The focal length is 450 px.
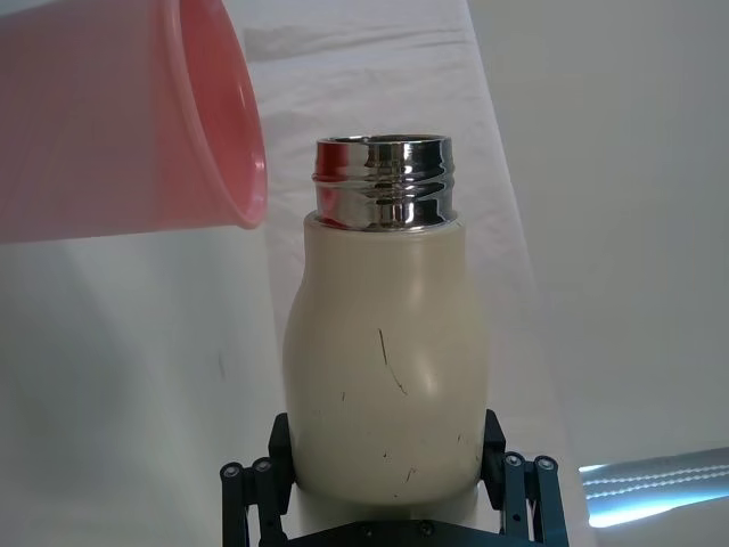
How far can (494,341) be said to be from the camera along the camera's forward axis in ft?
1.709

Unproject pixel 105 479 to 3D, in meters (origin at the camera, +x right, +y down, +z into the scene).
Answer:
(-0.099, 0.075, 0.168)

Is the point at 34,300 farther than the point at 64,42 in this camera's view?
Yes

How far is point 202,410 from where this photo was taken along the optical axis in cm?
26.4

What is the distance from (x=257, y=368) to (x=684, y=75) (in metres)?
0.737

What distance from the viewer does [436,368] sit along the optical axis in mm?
128

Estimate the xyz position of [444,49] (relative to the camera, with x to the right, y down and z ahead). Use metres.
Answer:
(0.103, -0.312, 0.601)

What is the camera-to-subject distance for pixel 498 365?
1.688 feet

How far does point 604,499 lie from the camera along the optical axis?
2.223ft

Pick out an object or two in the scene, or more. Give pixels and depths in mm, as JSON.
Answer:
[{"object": "cup lid", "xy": [125, 114], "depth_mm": 91}, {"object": "thermos", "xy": [388, 366], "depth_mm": 125}]

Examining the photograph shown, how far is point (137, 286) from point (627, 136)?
0.711 m

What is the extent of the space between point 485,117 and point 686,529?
0.690 m

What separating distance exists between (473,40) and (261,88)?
0.295 meters

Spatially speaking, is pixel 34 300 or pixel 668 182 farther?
pixel 668 182

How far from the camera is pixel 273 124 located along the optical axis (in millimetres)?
586

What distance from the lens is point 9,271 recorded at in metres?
0.140

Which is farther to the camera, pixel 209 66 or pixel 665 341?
pixel 665 341

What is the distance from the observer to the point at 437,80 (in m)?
0.592
